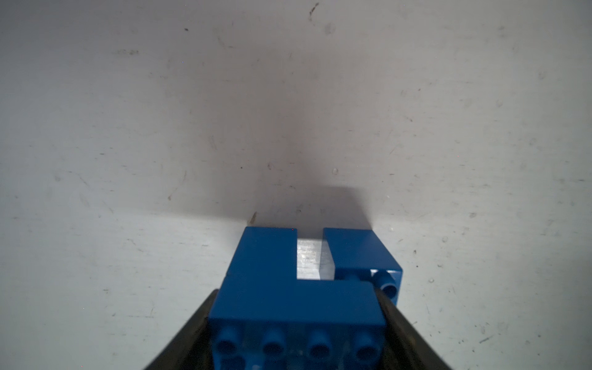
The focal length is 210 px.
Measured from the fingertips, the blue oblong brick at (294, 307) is 3 centimetres away.
